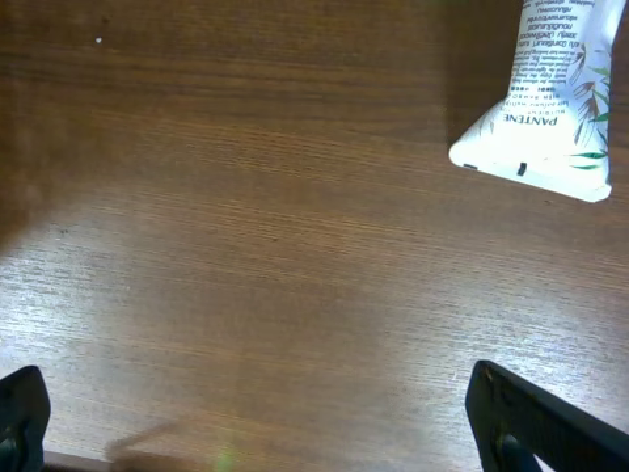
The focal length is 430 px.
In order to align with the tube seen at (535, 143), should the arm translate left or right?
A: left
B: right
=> B
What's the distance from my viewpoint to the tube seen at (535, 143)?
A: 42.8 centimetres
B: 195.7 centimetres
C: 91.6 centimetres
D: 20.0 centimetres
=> D
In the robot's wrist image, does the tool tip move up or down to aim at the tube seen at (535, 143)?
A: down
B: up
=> B
